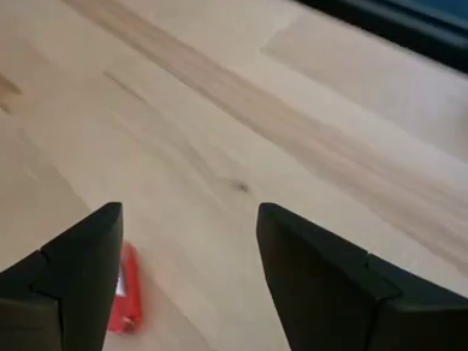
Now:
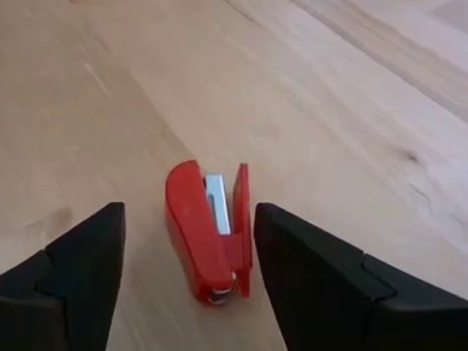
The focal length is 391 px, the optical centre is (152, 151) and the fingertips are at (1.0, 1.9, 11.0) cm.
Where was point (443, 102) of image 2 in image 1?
[267, 135]
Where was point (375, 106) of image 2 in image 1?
[221, 150]
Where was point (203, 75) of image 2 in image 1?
[105, 156]
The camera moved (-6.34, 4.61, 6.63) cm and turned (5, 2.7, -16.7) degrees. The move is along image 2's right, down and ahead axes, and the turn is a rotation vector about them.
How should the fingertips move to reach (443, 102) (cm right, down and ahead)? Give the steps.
Match in image 1: (267, 135)
Lens distortion: small
Without the rotation = (267, 135) rotated by (-5, -2.7, 16.7) degrees = (243, 199)
Parallax in x = 243 - 443 = -200 px
Pixels from centre = 243 - 152 = 91 px
Depth = (focal length · move right - pixels from centre · move ahead) / parallax = (391 · (-6.34) - 91 · 6.63) / (-200) = (-2478.94 - 603.33) / (-200) = -3082.27 / (-200) = 15.4 cm
Right of the camera ≈ 11.6 cm
Down from the camera ≈ -2.0 cm
Offset = (right, down, depth) - fingertips = (11.6, -2.0, 15.4) - (1.0, 1.9, 11.0) = (10.6, -3.9, 4.4) cm
If I closed now, would that point be between the fingertips? no
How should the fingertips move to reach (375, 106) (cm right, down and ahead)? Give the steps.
Match in image 1: (221, 150)
Lens distortion: small
Without the rotation = (221, 150) rotated by (-5, -2.7, 16.7) degrees = (195, 201)
Parallax in x = 195 - 375 = -180 px
Pixels from centre = 195 - 152 = 43 px
Depth = (focal length · move right - pixels from centre · move ahead) / parallax = (391 · (-6.34) - 43 · 6.63) / (-180) = (-2478.94 - 285.09) / (-180) = -2764.03 / (-180) = 15.4 cm
Right of the camera = (x - centre x) · depth / focal length = (375 - 152) · 15.4 / 391 = 8.8 cm
Down from the camera = (y - centre y) · depth / focal length = (106 - 151) · 15.4 / 391 = -1.8 cm
Offset = (right, down, depth) - fingertips = (8.8, -1.8, 15.4) - (1.0, 1.9, 11.0) = (7.8, -3.7, 4.4) cm
If I closed now, would that point be between the fingertips? no
